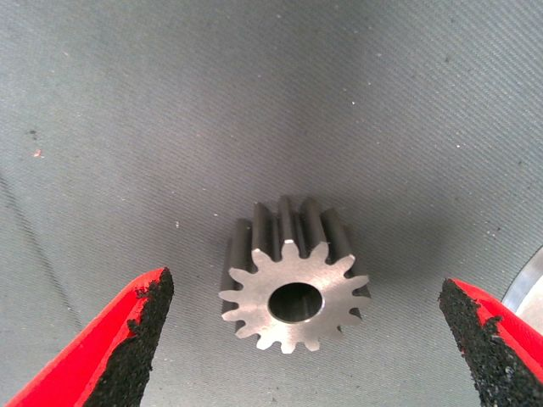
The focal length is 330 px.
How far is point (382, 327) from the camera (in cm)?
12.8
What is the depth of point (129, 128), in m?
0.086
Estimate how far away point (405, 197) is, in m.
0.101
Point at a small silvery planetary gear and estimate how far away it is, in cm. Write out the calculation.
Position in the image: (319, 292)
Opposite edges: (282, 350), (316, 201)
Size in the image = sqrt((316 - 282)**2 + (350 - 201)**2) = 153 px
Physical size ~ 4.4 cm
Distance = focal length * physical size / size in the image = 330 * 4.4 / 153 = 9.5 cm
